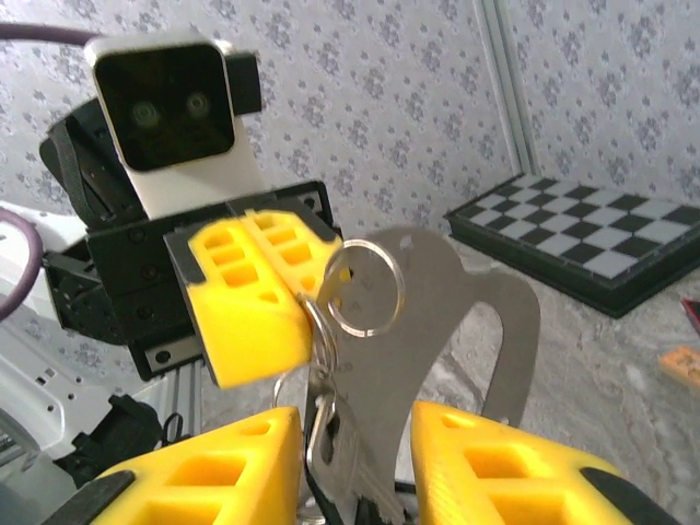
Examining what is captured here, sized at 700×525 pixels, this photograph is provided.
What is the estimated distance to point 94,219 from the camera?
230mm

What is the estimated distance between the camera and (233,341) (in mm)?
120

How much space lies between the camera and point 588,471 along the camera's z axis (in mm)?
62

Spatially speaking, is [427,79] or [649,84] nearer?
[649,84]

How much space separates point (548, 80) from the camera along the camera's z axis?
2.367 ft

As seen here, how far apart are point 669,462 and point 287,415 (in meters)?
0.381

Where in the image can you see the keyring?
(366, 287)

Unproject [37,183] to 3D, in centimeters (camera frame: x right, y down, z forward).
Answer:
(-46.2, -11.8, 62.2)

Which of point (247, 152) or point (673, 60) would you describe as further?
point (673, 60)

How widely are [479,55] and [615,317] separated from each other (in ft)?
1.749

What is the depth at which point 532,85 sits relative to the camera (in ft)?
2.501

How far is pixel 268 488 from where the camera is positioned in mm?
64

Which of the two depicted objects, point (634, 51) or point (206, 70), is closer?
point (206, 70)

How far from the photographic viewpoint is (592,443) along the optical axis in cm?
36.6

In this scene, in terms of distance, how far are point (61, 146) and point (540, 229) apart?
22.61 inches

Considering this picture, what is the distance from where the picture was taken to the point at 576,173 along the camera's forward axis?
2.507ft

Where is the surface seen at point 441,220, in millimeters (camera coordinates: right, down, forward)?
(179, -85, 853)

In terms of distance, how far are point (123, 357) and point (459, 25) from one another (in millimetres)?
821
